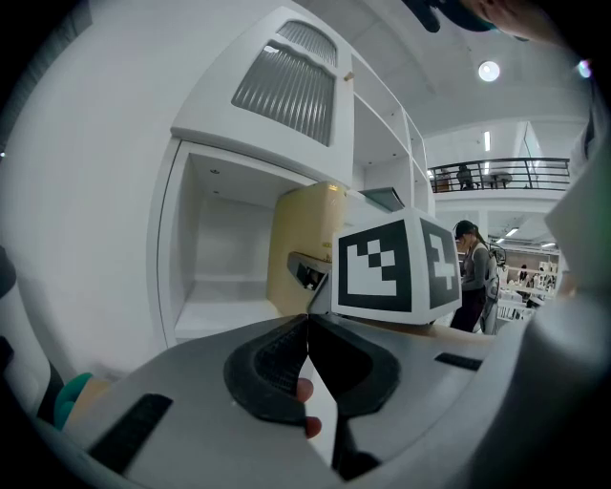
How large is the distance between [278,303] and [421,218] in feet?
0.831

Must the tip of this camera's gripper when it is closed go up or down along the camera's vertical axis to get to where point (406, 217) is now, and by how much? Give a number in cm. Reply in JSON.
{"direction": "up", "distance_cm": 6.9}

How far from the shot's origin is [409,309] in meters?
0.061

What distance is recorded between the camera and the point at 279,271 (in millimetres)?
259

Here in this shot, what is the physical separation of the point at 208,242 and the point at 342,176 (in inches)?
13.79

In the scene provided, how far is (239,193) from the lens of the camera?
294 millimetres

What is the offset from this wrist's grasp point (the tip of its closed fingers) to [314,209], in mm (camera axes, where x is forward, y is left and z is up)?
(87, -2, 102)

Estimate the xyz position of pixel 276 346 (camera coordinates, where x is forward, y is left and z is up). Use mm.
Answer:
(67, 17, -55)

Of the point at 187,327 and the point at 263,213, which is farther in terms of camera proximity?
the point at 263,213

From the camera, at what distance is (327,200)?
182 mm

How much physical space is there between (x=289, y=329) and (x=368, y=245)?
73 mm

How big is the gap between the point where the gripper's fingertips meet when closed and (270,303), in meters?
0.201

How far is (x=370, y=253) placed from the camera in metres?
0.087

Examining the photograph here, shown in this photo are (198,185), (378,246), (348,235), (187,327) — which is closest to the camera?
(378,246)

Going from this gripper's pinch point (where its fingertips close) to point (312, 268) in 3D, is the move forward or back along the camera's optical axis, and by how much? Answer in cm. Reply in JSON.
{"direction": "forward", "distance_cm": 4.1}

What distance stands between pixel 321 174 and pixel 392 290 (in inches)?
8.22

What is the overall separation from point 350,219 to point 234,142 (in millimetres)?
446

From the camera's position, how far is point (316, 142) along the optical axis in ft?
0.690

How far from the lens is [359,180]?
2.129 ft

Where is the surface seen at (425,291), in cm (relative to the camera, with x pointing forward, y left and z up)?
(5.8, -5.8, -2.3)

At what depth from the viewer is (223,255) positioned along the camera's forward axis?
13.92 inches

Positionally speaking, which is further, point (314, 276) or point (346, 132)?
point (346, 132)

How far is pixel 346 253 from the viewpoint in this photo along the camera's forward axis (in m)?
0.102

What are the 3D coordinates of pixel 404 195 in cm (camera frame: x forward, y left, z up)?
(50.9, -39.8, 20.2)

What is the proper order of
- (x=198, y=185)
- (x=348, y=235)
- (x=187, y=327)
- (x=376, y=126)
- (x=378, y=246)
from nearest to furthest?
1. (x=378, y=246)
2. (x=348, y=235)
3. (x=187, y=327)
4. (x=198, y=185)
5. (x=376, y=126)

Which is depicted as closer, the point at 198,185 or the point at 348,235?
the point at 348,235

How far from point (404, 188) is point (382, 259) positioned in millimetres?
607
